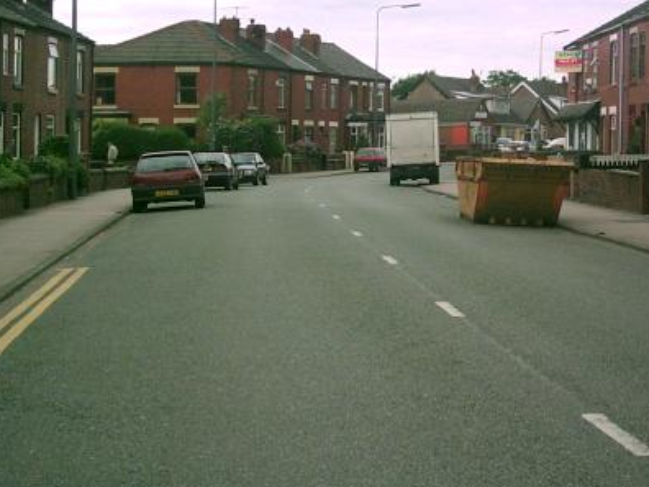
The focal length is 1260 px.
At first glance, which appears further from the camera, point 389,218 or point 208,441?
point 389,218

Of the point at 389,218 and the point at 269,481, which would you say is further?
the point at 389,218

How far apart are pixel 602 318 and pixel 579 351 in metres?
2.28

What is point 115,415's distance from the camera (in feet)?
27.2

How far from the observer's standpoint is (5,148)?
48529mm

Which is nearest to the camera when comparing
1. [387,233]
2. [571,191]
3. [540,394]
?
[540,394]

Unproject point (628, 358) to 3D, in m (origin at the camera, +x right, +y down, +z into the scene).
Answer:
(2.52, 0.95, 10.37)

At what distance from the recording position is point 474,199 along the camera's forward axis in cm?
2925

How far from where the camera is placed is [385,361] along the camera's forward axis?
1026 centimetres

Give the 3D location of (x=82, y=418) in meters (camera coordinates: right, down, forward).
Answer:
(-1.54, 1.12, 8.22)

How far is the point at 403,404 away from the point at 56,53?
1892 inches

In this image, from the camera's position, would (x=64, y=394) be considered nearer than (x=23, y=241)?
Yes

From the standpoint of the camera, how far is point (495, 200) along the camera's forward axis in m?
28.6

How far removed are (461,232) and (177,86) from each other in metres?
54.4

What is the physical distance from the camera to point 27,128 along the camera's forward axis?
50732mm

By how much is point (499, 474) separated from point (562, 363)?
3631 mm

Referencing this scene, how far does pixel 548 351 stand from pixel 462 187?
21.0 metres

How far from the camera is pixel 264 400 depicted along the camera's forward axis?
867 centimetres

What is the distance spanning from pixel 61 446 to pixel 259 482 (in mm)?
1514

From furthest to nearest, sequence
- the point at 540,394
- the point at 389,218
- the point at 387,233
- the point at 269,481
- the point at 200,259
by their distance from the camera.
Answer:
the point at 389,218 → the point at 387,233 → the point at 200,259 → the point at 540,394 → the point at 269,481

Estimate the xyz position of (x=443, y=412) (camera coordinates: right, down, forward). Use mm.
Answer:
(775, 1099, 8238)

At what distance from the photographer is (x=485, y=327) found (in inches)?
481

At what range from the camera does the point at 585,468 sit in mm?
6749
